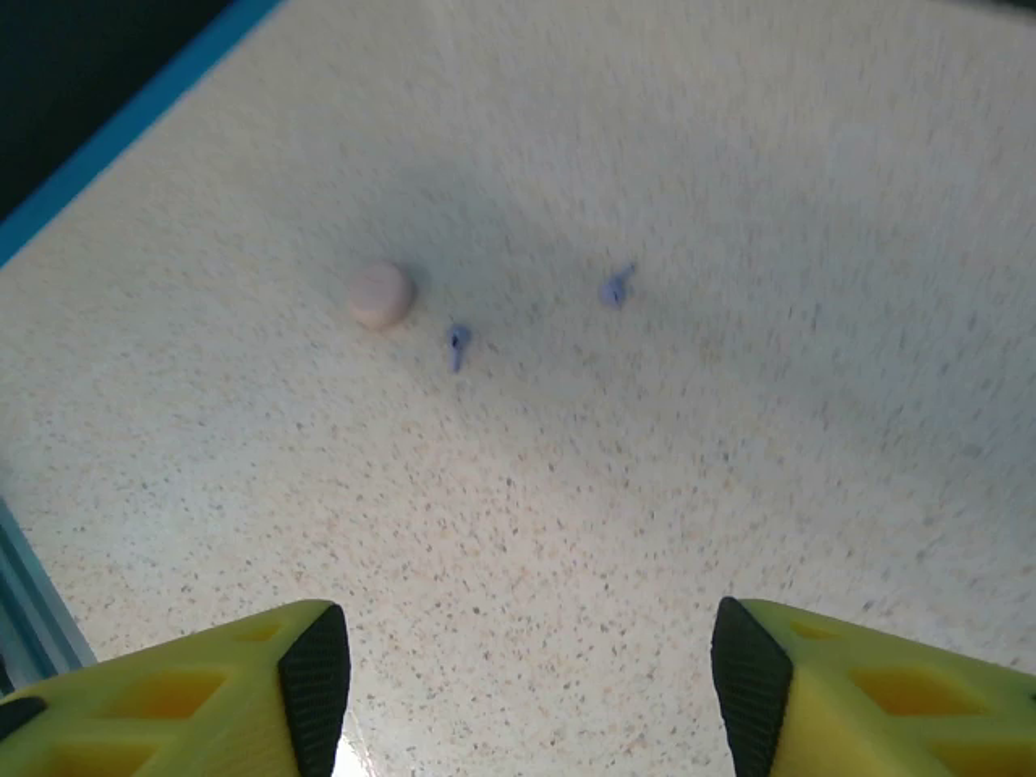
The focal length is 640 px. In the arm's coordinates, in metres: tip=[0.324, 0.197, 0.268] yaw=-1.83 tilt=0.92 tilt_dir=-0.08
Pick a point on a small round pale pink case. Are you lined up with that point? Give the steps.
Small round pale pink case: at (381, 292)
Spot straight below the gripper: (644, 674)
Gap right in the picture ≈ -0.156 m
Gap up in the picture ≈ 0.240 m
Picture right, in the arm's axes = (cos(yaw), sin(yaw)) = (cos(-1.83), sin(-1.83)) = (-0.256, -0.967)
Picture up, in the arm's axes = (-sin(yaw), cos(yaw)) = (0.967, -0.256)
Move = gap right × picture right + gap up × picture up = -0.156 × (-0.256, -0.967) + 0.240 × (0.967, -0.256) = (0.272, 0.089) m
New position = tip + move = (0.324, 0.197) + (0.272, 0.089) = (0.596, 0.286) m
Distance to move = √(0.272² + 0.089²) = 0.286 m
Lined up (within 0.02 m)? 0.286 ≥ 0.02, so no
